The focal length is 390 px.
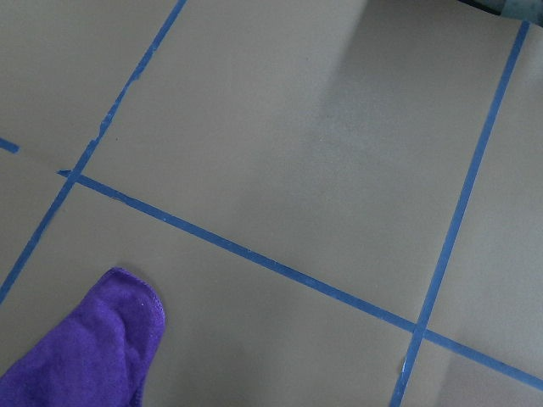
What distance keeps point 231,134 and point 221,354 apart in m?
0.237

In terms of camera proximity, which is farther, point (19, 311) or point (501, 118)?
point (501, 118)

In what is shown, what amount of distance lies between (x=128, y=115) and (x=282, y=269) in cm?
24.8

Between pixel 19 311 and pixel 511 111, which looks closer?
pixel 19 311

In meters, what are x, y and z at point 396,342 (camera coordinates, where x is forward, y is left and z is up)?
(0.396, -0.125, -0.141)

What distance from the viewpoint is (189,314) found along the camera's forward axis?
0.399 metres

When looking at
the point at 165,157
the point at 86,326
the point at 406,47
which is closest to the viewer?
the point at 86,326

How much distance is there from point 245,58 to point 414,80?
0.204 meters

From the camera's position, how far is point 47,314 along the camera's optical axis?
1.296 feet

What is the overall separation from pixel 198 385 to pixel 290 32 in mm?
412

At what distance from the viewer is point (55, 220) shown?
16.46 inches

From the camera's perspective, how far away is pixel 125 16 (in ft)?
1.588

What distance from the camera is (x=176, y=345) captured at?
39.1 cm

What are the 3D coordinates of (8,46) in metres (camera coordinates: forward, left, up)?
(0.470, 0.318, 0.188)

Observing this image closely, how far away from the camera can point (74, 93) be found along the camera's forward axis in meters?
0.456

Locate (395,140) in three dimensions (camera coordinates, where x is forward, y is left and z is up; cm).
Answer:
(45.1, -14.2, 7.1)

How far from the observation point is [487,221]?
429 mm

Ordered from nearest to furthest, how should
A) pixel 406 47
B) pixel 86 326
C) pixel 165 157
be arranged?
pixel 86 326 < pixel 165 157 < pixel 406 47

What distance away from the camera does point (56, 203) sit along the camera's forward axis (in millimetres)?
423

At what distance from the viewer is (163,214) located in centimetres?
42.3

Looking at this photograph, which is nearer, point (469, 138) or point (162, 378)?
point (162, 378)

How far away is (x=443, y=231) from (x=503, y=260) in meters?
0.069

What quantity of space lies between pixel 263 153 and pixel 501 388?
13.45 inches
